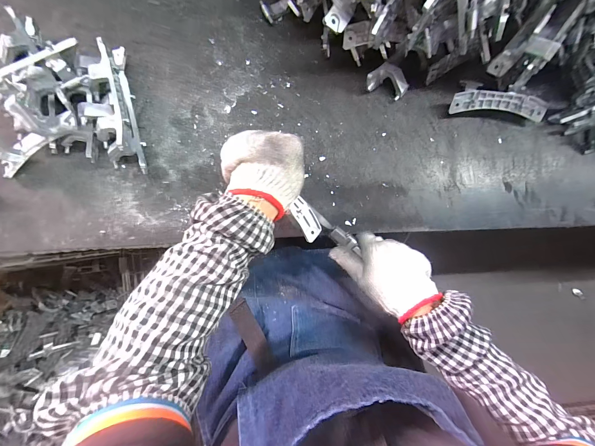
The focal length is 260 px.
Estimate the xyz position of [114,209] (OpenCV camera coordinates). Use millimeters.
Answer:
(-283, -21, 404)

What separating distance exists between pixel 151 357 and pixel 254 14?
0.511 meters

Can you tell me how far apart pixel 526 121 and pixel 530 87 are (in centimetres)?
7.0

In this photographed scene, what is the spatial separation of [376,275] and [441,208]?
18.1 centimetres

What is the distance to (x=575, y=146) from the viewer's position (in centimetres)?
44.2

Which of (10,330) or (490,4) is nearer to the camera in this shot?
(490,4)

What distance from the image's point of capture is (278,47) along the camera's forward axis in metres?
0.435

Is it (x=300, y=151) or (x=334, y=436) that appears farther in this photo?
(x=300, y=151)

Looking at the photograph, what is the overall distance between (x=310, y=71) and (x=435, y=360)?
459mm

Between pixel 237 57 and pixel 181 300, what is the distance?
0.391m

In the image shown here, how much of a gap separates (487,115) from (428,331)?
1.190 feet

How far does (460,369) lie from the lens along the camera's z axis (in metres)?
0.300

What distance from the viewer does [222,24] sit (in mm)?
431

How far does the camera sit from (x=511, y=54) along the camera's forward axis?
37.6 cm

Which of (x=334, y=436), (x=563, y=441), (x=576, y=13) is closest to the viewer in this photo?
(x=334, y=436)

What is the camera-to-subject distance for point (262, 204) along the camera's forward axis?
27.9 cm

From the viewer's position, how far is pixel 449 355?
12.08 inches

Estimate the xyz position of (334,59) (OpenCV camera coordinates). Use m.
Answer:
(0.061, -0.272, 0.435)

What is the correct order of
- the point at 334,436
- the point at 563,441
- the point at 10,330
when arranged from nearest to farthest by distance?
the point at 334,436
the point at 563,441
the point at 10,330

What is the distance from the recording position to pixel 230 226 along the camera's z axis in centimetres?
25.4

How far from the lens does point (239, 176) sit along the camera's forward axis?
0.978 feet

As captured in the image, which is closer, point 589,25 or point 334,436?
point 334,436

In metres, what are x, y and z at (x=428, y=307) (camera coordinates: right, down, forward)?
(0.160, 0.103, 0.319)
